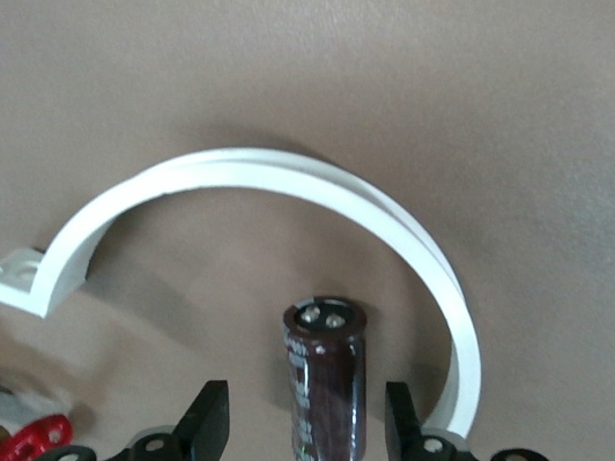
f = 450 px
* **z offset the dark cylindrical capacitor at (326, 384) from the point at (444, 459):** 1.7 in
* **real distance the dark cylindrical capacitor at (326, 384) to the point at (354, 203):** 2.4 in
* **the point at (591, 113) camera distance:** 5.2 in
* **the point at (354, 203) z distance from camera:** 5.3 in
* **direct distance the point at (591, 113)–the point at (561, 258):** 1.9 in
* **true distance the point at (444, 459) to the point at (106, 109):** 5.8 in
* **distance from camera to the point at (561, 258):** 5.9 in
